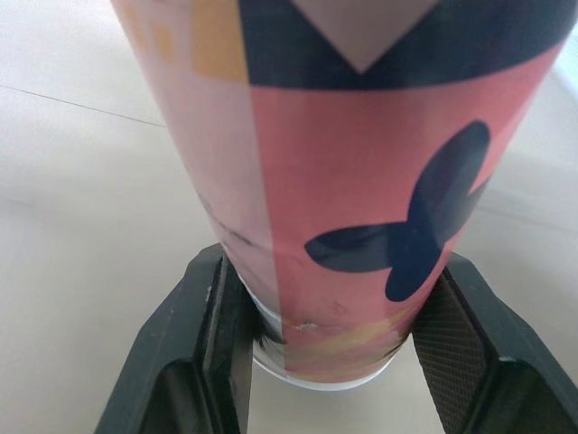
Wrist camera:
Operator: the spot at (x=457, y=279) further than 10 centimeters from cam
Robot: no
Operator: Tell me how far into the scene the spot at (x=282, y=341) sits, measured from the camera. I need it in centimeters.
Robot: 6.7 centimeters
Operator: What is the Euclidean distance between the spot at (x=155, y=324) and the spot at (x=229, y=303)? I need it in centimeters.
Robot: 1.2 centimeters
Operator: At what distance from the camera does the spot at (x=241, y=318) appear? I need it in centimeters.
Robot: 6.2 centimeters
